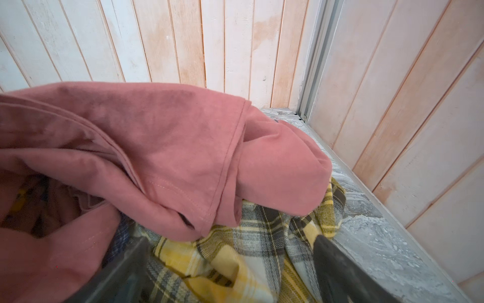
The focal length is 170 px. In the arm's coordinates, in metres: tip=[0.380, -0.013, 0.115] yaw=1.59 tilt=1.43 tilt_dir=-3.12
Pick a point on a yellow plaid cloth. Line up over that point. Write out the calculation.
Yellow plaid cloth: at (236, 261)
Where the gripper would land: (232, 280)
Error right in the picture ≈ 0.003 m
Error up in the picture ≈ 0.010 m
Picture right, in the arm's axes = (cos(yaw), sin(yaw)) = (cos(1.59), sin(1.59)) = (-0.019, 1.000)
Picture up, in the arm's axes = (-sin(yaw), cos(yaw)) = (-1.000, -0.019)
Move = error right * picture right + error up * picture up = 0.003 * (-0.019, 1.000) + 0.010 * (-1.000, -0.019) = (-0.010, 0.003) m
Goal = tip + move = (0.380, -0.013) + (-0.010, 0.003) = (0.370, -0.010) m
Length of the move = sqrt((-0.010)^2 + 0.003^2) = 0.010 m
Lined up before the move (within 0.02 m)? 0.010 < 0.02, so yes
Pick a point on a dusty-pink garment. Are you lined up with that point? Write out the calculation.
Dusty-pink garment: at (170, 147)
Where the gripper would land: (232, 280)
Error right in the picture ≈ -0.046 m
Error up in the picture ≈ 0.058 m
Picture right, in the arm's axes = (cos(yaw), sin(yaw)) = (cos(1.59), sin(1.59)) = (-0.019, 1.000)
Picture up, in the arm's axes = (-sin(yaw), cos(yaw)) = (-1.000, -0.019)
Move = error right * picture right + error up * picture up = -0.046 * (-0.019, 1.000) + 0.058 * (-1.000, -0.019) = (-0.057, -0.047) m
Goal = tip + move = (0.380, -0.013) + (-0.057, -0.047) = (0.323, -0.060) m
Length of the move = sqrt((-0.057)^2 + (-0.047)^2) = 0.074 m
Lined up (within 0.02 m)? 0.074 >= 0.02, so no
